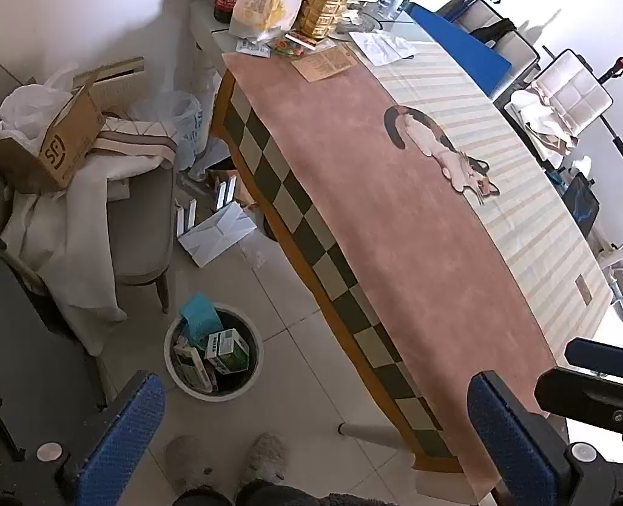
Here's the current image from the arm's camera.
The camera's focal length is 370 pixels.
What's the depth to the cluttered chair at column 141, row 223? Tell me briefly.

Maybe 766 millimetres.

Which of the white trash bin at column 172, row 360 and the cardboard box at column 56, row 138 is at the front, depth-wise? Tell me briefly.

Pretty sure it's the cardboard box.

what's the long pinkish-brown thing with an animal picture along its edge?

it's a cloth or mat covering part of the table.

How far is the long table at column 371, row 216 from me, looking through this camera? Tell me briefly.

606 millimetres or so.

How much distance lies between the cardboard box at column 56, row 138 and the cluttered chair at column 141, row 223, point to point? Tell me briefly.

Around 283 millimetres.

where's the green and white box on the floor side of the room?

in the round bin

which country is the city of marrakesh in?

morocco

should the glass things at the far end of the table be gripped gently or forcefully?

gently

